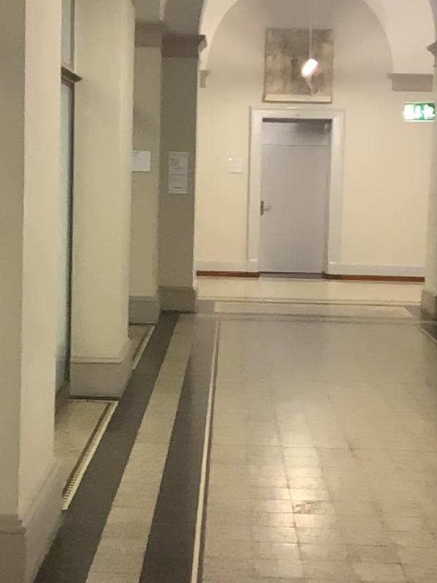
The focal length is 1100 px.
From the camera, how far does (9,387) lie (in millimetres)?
4042

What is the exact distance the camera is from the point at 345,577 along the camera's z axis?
4274mm

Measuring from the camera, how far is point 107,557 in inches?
174

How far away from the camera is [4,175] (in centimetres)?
395
